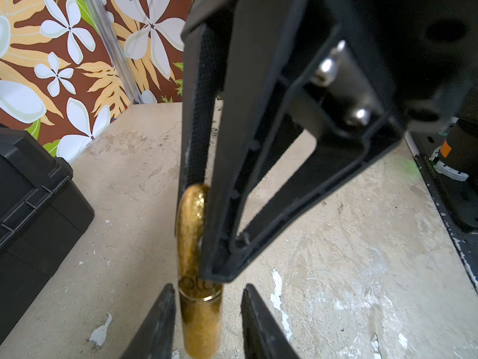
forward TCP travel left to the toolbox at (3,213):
5.6 inches.
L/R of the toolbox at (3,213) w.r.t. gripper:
Left.
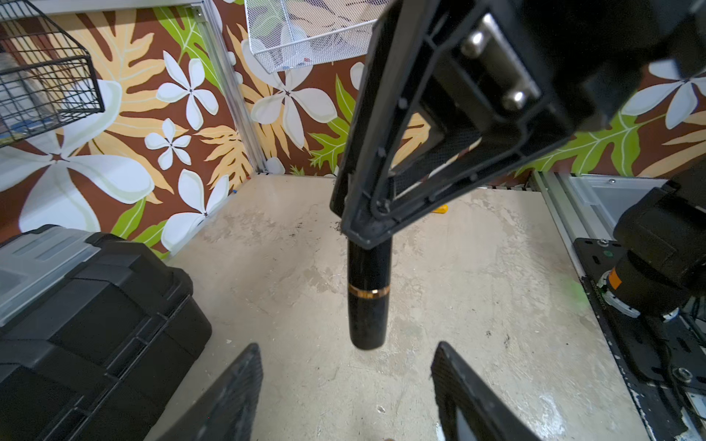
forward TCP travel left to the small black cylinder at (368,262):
0.8 inches.
